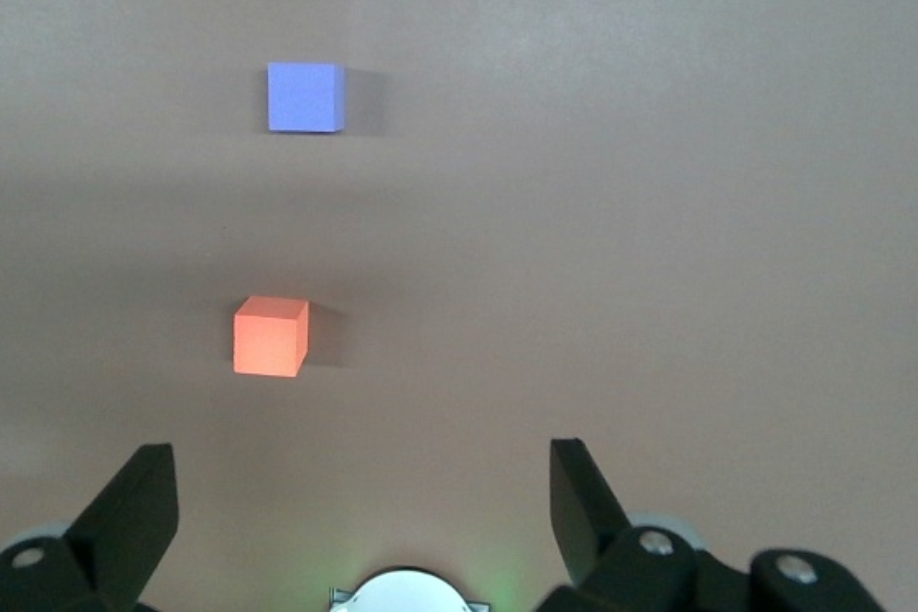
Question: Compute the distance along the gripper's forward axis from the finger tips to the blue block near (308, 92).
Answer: It's 420 millimeters.

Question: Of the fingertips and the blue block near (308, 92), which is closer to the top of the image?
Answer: The blue block near (308, 92) is closer to the top edge than the fingertips.

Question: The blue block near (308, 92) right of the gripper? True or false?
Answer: false

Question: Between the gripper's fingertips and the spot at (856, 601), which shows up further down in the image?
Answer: The spot at (856, 601) is further down in the image.

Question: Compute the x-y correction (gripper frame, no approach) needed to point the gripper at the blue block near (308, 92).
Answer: It's 71 millimeters left and 125 millimeters up in the gripper's frame.

